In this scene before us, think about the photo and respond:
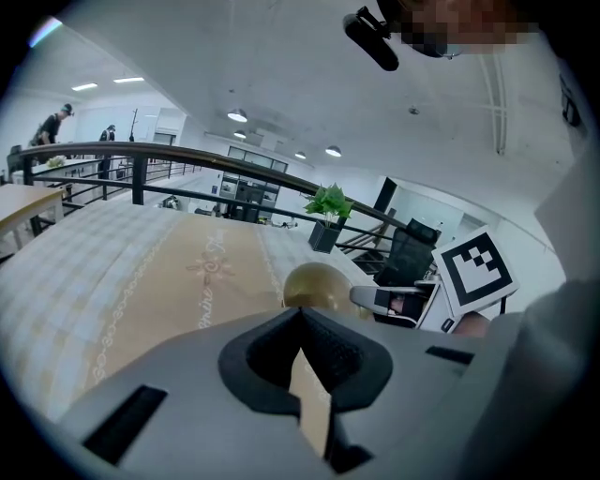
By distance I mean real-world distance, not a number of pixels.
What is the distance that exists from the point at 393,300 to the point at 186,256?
0.430 meters

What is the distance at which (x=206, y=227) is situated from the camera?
0.462 meters

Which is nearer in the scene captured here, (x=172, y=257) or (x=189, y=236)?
(x=172, y=257)

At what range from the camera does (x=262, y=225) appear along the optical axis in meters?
0.665

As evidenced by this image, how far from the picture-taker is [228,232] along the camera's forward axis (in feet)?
1.614

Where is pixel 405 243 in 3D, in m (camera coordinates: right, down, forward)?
(1.077, 0.065, 1.238)

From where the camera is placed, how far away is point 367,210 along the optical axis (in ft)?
3.751

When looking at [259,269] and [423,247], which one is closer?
[259,269]

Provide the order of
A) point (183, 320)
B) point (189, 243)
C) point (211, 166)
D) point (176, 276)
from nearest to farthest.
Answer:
point (183, 320), point (176, 276), point (189, 243), point (211, 166)

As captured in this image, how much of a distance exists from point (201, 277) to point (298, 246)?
395 millimetres

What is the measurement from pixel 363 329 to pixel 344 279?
14.5 centimetres

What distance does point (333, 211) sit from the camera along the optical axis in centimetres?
49.9

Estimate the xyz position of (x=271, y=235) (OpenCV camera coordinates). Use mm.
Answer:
(-118, -5, 595)

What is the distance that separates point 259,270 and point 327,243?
13.12 inches

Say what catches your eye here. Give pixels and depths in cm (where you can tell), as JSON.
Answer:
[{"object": "railing", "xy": [142, 149]}, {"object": "bowl", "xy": [319, 285], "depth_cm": 20.9}]

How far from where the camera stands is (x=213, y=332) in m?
0.062

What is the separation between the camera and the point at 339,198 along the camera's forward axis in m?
0.489

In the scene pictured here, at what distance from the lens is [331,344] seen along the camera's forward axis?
6.9cm
